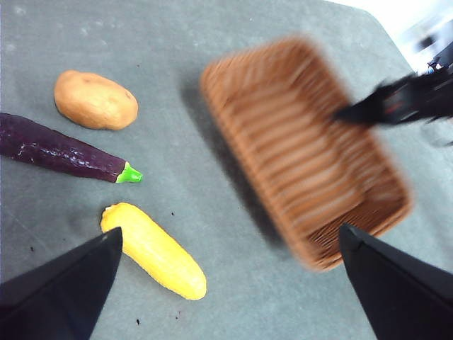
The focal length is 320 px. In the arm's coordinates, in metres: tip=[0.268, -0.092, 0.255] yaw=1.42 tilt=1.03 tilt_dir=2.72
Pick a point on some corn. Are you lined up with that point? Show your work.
Corn: pixel (151, 248)
Going straight down, the gripper lands at: (130, 330)
Error right in the picture: about 0.002 m
Error up in the picture: about 0.068 m
Picture right, in the arm's axes = (cos(yaw), sin(yaw)) = (cos(1.42), sin(1.42)) = (0.150, 0.989)
Picture up, in the arm's axes = (-sin(yaw), cos(yaw)) = (-0.989, 0.150)
Move = error right * picture right + error up * picture up = 0.002 * (0.150, 0.989) + 0.068 * (-0.989, 0.150) = (-0.067, 0.012) m
Goal = tip + move = (0.268, -0.092) + (-0.067, 0.012) = (0.201, -0.080) m
Length of the move = sqrt((-0.067)^2 + 0.012^2) = 0.068 m
Lined up (within 0.02 m)? 0.068 >= 0.02, so no
